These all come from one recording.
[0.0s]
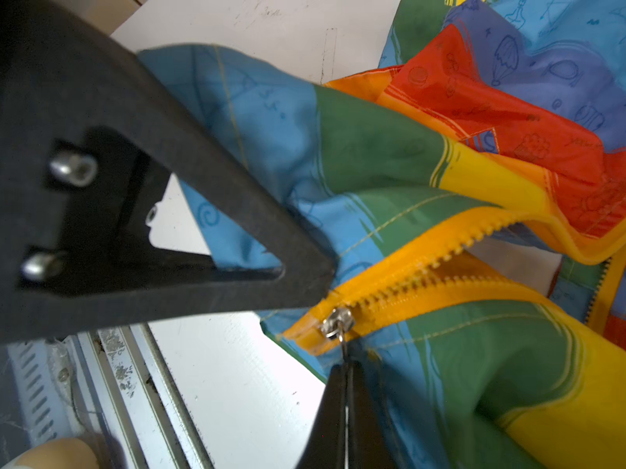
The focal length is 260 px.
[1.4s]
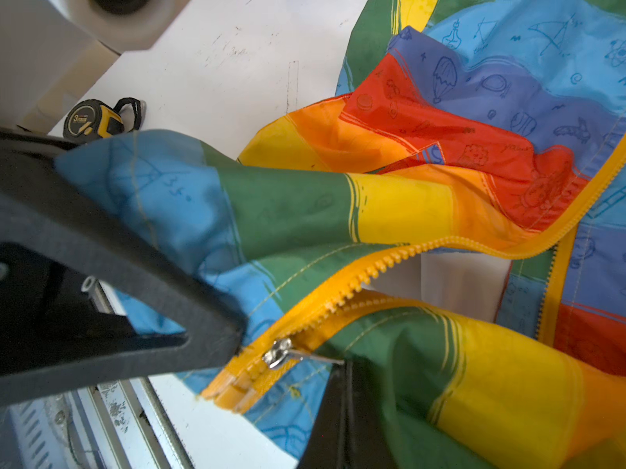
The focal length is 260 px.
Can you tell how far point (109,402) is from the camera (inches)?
10.6 inches
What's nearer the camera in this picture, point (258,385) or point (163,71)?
point (258,385)
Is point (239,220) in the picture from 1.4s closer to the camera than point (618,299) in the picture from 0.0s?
yes
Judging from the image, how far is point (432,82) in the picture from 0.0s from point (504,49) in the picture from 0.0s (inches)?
2.5 inches
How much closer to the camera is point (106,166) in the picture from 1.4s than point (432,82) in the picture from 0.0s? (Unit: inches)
2.9 inches
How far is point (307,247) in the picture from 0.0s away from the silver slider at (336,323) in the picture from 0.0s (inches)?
1.1 inches
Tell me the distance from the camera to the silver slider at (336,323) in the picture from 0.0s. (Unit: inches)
3.4 inches
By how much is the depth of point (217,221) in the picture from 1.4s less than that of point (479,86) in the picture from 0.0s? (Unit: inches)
2.5 inches
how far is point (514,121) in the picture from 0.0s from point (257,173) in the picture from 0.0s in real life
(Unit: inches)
7.0 inches
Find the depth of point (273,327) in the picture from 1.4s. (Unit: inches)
3.4 inches
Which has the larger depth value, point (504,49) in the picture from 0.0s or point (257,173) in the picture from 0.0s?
point (504,49) in the picture from 0.0s
